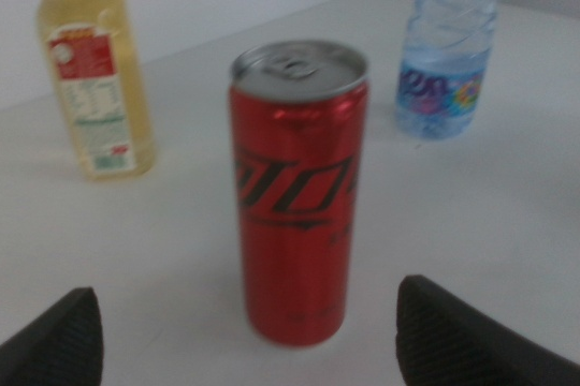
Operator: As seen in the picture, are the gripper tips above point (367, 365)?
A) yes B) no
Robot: A
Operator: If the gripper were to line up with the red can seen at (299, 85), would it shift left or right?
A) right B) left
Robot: A
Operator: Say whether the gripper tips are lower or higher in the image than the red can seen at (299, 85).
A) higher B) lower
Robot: B
